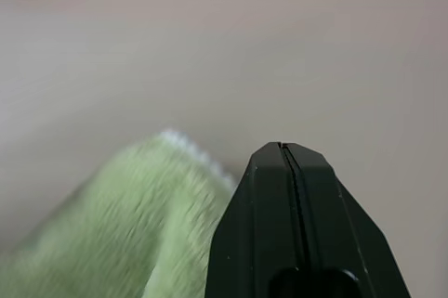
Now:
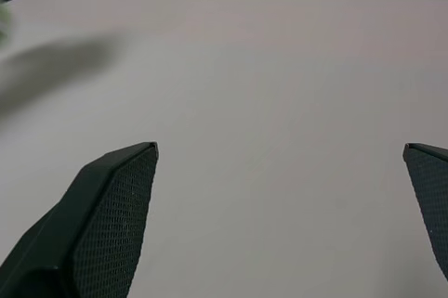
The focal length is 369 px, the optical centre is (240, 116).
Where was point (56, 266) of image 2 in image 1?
on the gripper
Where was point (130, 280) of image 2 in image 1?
on the gripper
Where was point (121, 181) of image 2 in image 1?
on the gripper
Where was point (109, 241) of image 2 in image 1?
on the gripper
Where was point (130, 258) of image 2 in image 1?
on the gripper
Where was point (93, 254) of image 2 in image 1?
on the gripper
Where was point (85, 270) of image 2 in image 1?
on the gripper
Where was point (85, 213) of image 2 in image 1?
on the gripper
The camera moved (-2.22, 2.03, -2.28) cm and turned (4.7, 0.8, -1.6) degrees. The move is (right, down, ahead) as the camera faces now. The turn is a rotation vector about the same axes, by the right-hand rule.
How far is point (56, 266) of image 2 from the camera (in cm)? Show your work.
In image 1: it moves with the camera, so can't triangulate
Estimated depth ≈ 5.4 cm
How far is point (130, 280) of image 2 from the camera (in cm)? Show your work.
In image 1: it moves with the camera, so can't triangulate
Estimated depth ≈ 8.0 cm
